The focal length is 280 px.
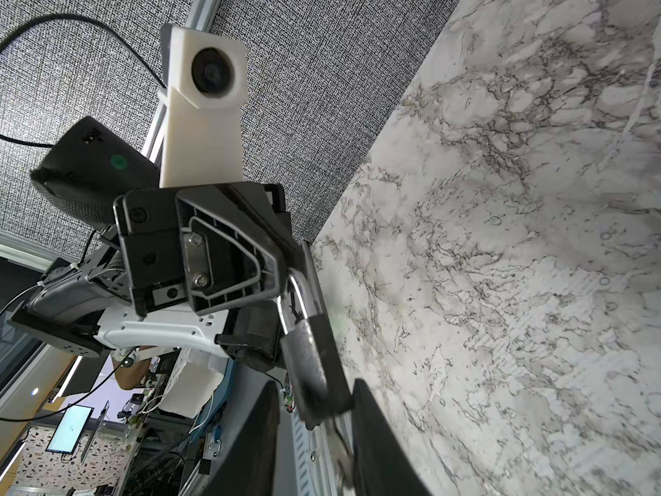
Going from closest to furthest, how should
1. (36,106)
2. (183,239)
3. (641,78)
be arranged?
(183,239), (641,78), (36,106)

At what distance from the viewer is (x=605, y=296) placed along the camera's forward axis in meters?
0.190

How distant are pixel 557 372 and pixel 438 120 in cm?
33.8

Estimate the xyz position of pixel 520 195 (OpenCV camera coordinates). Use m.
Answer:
(0.175, -0.046, 0.265)

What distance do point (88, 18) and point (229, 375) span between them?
742mm

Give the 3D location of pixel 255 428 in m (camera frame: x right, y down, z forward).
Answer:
(-0.019, 0.043, 0.071)

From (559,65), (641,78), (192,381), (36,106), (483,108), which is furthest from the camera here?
(192,381)

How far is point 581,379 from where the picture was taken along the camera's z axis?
18.5 cm

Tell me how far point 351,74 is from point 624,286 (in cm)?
56.2

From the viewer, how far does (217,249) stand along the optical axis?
0.145 metres

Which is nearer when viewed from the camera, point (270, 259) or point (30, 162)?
point (270, 259)

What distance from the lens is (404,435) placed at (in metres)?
0.273

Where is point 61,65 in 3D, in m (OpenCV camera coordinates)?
(-0.491, -0.312, 0.467)

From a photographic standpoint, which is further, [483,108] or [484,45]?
[484,45]

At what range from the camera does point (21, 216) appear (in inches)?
22.03

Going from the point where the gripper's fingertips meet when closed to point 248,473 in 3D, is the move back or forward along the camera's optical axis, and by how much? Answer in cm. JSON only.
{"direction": "back", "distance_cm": 3.7}

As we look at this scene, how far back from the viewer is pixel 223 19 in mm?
496

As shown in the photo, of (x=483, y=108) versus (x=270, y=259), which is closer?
(x=270, y=259)

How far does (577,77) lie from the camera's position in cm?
26.1

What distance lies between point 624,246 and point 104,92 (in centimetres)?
75.0

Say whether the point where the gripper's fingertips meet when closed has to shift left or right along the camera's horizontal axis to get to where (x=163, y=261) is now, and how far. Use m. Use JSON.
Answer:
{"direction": "left", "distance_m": 0.086}

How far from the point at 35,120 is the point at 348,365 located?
710 millimetres

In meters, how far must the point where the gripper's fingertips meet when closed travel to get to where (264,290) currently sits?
0.042

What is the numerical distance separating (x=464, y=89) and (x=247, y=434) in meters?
0.461

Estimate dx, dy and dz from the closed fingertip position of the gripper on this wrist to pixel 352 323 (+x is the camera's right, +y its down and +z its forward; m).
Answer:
(0.036, 0.055, 0.313)

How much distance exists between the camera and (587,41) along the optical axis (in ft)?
0.872

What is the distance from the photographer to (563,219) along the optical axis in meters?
0.227
